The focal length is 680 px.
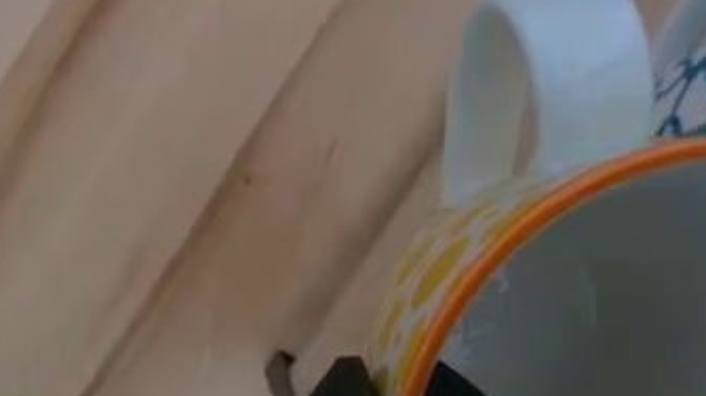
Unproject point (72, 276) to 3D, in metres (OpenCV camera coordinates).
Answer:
(-0.115, 0.032, 0.275)

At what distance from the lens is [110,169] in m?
0.279

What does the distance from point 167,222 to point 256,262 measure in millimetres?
40

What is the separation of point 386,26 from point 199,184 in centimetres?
10.5

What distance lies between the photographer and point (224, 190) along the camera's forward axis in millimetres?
287

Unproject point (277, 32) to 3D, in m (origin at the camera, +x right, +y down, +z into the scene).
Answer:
(-0.032, -0.068, 0.294)

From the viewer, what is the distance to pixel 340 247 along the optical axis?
296 mm

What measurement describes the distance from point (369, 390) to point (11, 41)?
0.811 ft

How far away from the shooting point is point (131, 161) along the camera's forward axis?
0.922 feet

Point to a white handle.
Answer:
(595, 66)

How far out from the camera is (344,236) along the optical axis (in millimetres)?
296

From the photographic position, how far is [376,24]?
0.991 feet

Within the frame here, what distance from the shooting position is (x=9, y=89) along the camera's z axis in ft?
0.897

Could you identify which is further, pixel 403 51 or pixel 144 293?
pixel 403 51

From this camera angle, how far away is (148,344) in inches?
10.99

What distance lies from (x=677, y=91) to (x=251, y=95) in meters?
0.166
